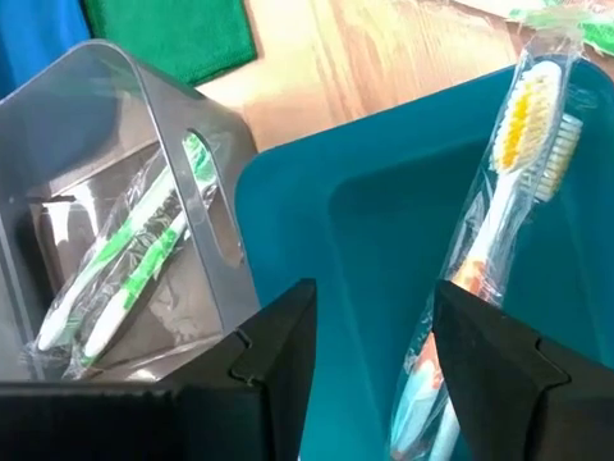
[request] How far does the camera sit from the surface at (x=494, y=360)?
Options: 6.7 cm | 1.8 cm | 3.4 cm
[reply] 6.7 cm
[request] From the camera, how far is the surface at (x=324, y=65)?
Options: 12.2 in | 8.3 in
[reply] 8.3 in
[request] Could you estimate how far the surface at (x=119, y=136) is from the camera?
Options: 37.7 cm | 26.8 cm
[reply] 26.8 cm
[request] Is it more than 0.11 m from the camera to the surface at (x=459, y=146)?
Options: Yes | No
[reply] Yes
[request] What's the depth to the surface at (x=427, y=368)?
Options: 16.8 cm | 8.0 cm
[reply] 16.8 cm
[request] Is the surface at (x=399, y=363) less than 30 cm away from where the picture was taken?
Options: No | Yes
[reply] Yes
